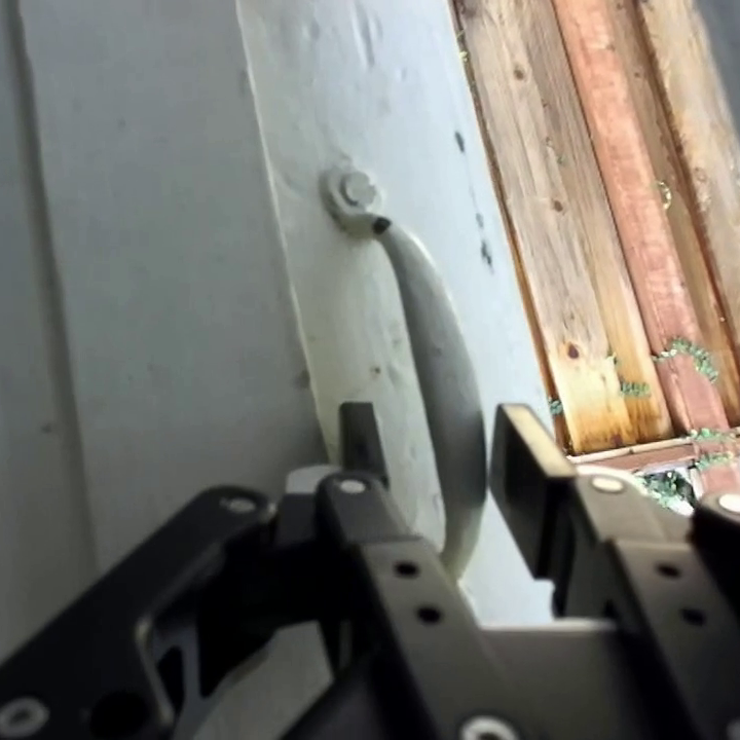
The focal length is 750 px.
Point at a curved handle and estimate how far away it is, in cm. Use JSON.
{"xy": [443, 363], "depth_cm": 17.1}
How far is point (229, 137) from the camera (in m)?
0.167
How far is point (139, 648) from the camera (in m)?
0.089
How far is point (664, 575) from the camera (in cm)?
9.6
